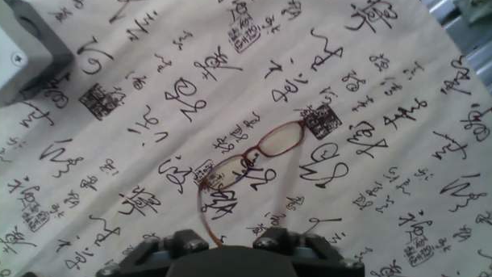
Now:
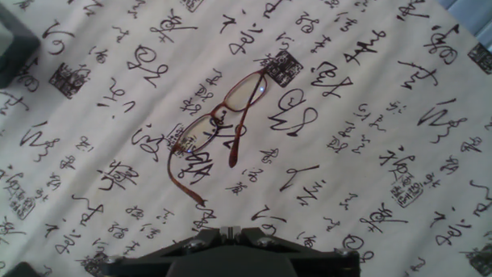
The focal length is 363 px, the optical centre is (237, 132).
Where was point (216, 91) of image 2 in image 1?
[252, 134]
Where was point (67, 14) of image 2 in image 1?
[107, 33]
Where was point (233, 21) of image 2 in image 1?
[280, 68]
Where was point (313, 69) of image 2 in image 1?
[351, 127]
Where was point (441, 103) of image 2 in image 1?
[465, 176]
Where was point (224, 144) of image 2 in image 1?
[251, 185]
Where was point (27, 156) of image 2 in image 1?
[47, 170]
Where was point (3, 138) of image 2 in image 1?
[23, 150]
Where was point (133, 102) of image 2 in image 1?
[166, 133]
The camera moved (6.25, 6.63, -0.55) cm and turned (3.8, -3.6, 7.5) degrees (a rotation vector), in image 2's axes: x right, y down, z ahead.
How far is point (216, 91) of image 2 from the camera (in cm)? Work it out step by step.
In image 1: (252, 134)
Lens distortion: small
Without the rotation = (252, 134) rotated by (-3.8, 3.6, -7.5) degrees = (277, 155)
Disparity in y = 155 - 91 = 64 px
Pixels from centre = 155 - 132 = 23 px
Depth = (focal length · move down - pixels from centre · move ahead) / disparity = (363 · 6.63 - 23 · (-0.55)) / 64 = (2406.69 - (-12.65)) / 64 = 2419.34 / 64 = 37.8 cm
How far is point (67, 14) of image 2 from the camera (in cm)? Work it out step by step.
In image 1: (107, 33)
Lens distortion: small
Without the rotation = (107, 33) rotated by (-3.8, 3.6, -7.5) degrees = (124, 76)
Disparity in y = 76 - 14 = 62 px
Pixels from centre = 76 - 132 = -56 px
Depth = (focal length · move down - pixels from centre · move ahead) / disparity = (363 · 6.63 - (-56) · (-0.55)) / 62 = (2406.69 - 30.8) / 62 = 2375.89 / 62 = 38.3 cm
